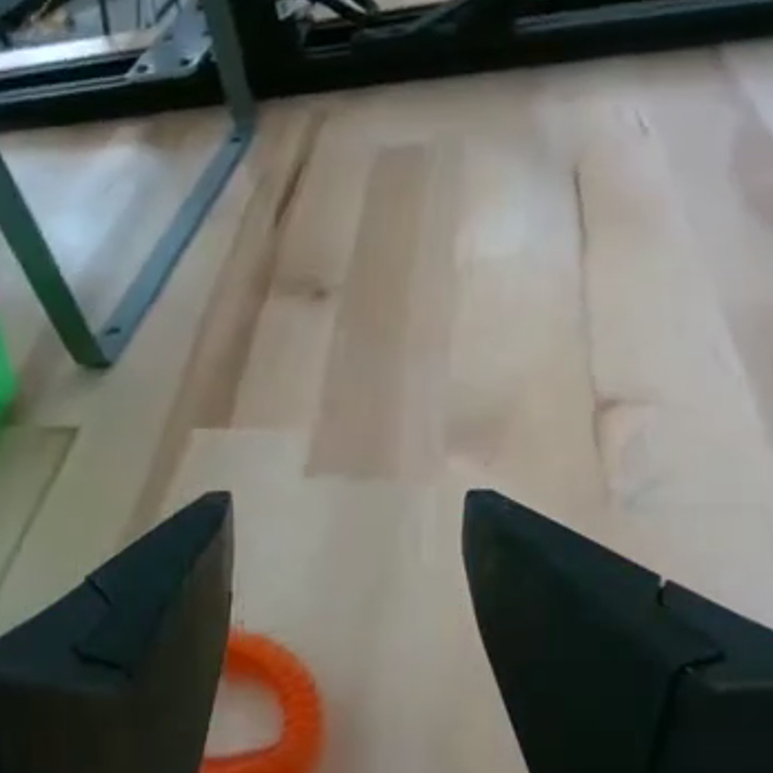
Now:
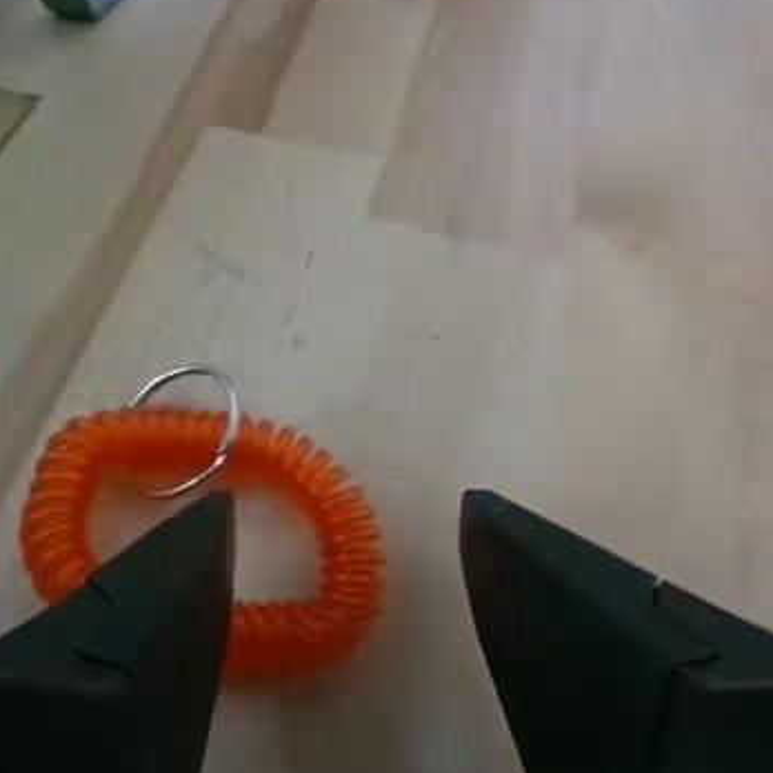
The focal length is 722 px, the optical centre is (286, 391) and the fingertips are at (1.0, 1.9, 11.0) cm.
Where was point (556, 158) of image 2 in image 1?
[429, 406]
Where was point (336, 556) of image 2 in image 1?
[292, 712]
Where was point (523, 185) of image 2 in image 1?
[408, 431]
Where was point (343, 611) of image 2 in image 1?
[293, 749]
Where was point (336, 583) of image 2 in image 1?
[293, 729]
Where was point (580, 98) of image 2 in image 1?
[443, 358]
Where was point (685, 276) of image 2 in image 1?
[522, 476]
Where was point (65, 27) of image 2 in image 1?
[90, 374]
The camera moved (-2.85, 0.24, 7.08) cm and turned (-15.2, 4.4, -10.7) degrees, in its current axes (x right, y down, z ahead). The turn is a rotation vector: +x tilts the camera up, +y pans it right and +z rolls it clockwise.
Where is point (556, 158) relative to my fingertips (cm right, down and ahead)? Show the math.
Match in image 1: (429, 406)
Lens distortion: small
Corrected for the turn = (429, 406) rotated by (15.2, -4.4, 10.7) degrees = (388, 235)
Disparity in x = 388 - 556 = -168 px
Pixels from centre = 388 - 286 = 102 px
Depth = (focal length * move right - pixels from centre * move ahead) / disparity = (722 * (-2.85) - 102 * 7.08) / (-168) = (-2057.7 - 722.16) / (-168) = -2779.86 / (-168) = 16.5 cm
Right of the camera = (x - centre x) * depth / focal length = (556 - 286) * 16.5 / 722 = 6.2 cm
Down from the camera = (y - centre y) * depth / focal length = (158 - 391) * 16.5 / 722 = -5.3 cm
From the fingertips = (right, down, depth) - fingertips = (6.2, -5.3, 16.5) - (1.0, 1.9, 11.0) = (5.2, -7.2, 5.5) cm
Would the fingertips close on that exact spot? no
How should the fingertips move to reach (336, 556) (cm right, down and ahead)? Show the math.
Match in image 1: (292, 712)
Lens distortion: small
Corrected for the turn = (292, 712) rotated by (15.2, -4.4, 10.7) degrees = (200, 495)
Disparity in x = 200 - 336 = -136 px
Pixels from centre = 200 - 286 = -86 px
Depth = (focal length * move right - pixels from centre * move ahead) / disparity = (722 * (-2.85) - (-86) * 7.08) / (-136) = (-2057.7 - (-608.88)) / (-136) = -1448.82 / (-136) = 10.7 cm
Right of the camera = (x - centre x) * depth / focal length = (336 - 286) * 10.7 / 722 = 0.7 cm
Down from the camera = (y - centre y) * depth / focal length = (556 - 391) * 10.7 / 722 = 2.4 cm
From the fingertips = (right, down, depth) - fingertips = (0.7, 2.4, 10.7) - (1.0, 1.9, 11.0) = (-0.3, 0.5, -0.3) cm
Would the fingertips close on that exact spot? yes
